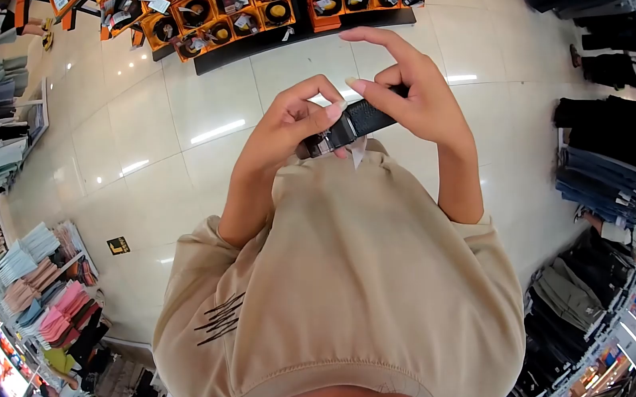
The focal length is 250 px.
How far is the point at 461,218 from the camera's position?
32.2 cm

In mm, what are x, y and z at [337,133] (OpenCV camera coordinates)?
(21, -71, 261)

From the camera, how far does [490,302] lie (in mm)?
221

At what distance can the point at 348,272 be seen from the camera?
10.11 inches

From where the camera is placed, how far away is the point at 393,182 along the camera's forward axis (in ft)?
1.53

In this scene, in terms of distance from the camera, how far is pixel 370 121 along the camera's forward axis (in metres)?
0.24

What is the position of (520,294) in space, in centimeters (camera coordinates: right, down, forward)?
(27.0, 13.1, 22.7)

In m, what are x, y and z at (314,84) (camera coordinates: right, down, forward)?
(-0.003, -0.113, 0.226)

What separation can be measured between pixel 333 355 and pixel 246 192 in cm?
20.1

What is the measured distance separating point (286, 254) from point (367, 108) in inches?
7.06

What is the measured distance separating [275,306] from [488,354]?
0.749 ft

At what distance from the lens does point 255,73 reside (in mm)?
1261

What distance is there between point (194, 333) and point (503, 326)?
335 mm

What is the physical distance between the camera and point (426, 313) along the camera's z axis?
0.21 metres

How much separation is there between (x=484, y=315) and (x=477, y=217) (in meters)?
0.16

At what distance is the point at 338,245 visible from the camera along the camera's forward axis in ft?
0.97

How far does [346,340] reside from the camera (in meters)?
0.19
